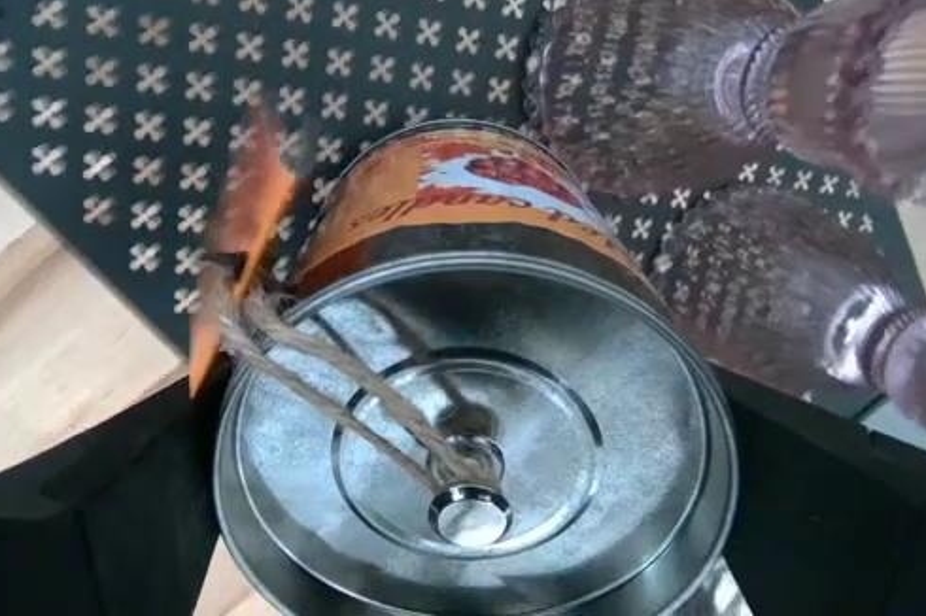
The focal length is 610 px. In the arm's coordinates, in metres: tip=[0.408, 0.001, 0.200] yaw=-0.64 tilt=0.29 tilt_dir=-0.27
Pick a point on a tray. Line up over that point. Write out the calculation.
Tray: pixel (80, 106)
Where the gripper would land: (462, 388)
Error right in the picture ≈ -0.072 m
Error up in the picture ≈ 0.051 m
Picture right, in the arm's axes = (cos(yaw), sin(yaw)) = (cos(-0.64), sin(-0.64)) = (0.802, -0.597)
Picture up, in the arm's axes = (-sin(yaw), cos(yaw)) = (0.597, 0.802)
Move = error right × picture right + error up × picture up = -0.072 × (0.802, -0.597) + 0.051 × (0.597, 0.802) = (-0.027, 0.084) m
Target = tip + move = (0.408, 0.001) + (-0.027, 0.084) = (0.381, 0.085) m
Length of the move = √((-0.027)² + 0.084²) = 0.088 m
Lined up before the move (within 0.02 m)? 0.088 ≥ 0.02, so no
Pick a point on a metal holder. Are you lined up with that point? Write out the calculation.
Metal holder: pixel (479, 407)
Where the gripper would land: (462, 388)
Error right in the picture ≈ -0.007 m (as if seen from straight overhead; perspective puts the point's pixel right of the landing spot)
Error up in the picture ≈ 0.007 m (as if seen from straight overhead; perspective puts the point's pixel below the landing spot)
Picture right, in the arm's axes = (cos(yaw), sin(yaw)) = (cos(-0.64), sin(-0.64)) = (0.802, -0.597)
Picture up, in the arm's axes = (-sin(yaw), cos(yaw)) = (0.597, 0.802)
Move = error right × picture right + error up × picture up = -0.007 × (0.802, -0.597) + 0.007 × (0.597, 0.802) = (-0.001, 0.010) m
Target = tip + move = (0.408, 0.001) + (-0.001, 0.010) = (0.407, 0.011) m
Length of the move = √((-0.001)² + 0.010²) = 0.010 m
Lined up (within 0.02 m)? 0.010 < 0.02, so yes
